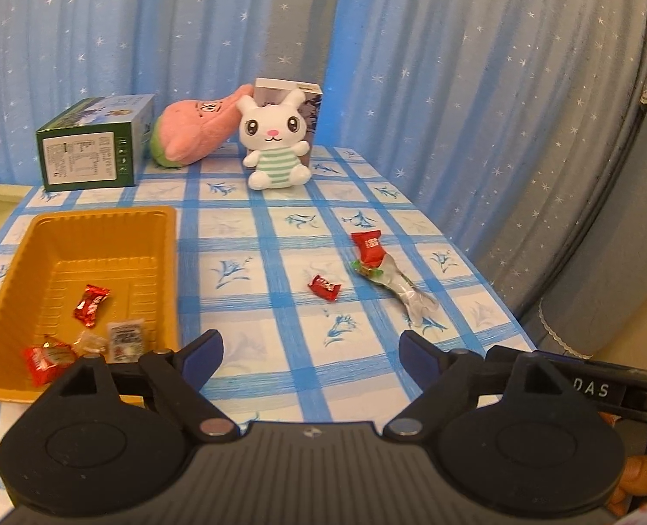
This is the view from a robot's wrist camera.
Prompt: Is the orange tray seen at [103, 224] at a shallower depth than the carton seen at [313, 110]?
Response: Yes.

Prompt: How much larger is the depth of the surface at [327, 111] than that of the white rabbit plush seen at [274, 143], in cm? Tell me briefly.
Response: 28.7 cm.

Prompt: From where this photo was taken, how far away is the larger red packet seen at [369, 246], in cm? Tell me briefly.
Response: Roughly 49.0 cm from the viewpoint.

